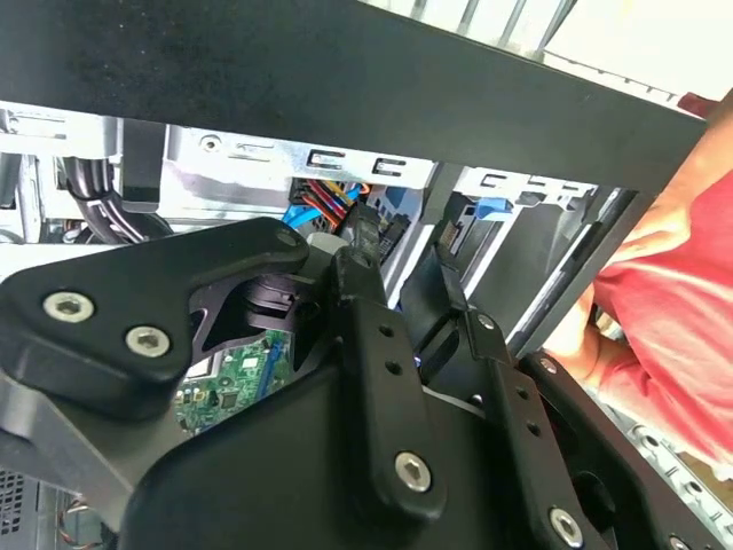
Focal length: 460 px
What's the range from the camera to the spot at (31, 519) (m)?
0.24 m

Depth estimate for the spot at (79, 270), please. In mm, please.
74 mm

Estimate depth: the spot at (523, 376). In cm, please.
10 cm

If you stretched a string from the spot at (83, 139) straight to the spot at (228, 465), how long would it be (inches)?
3 in

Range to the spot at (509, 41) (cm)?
32 cm

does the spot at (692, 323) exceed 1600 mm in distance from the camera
no

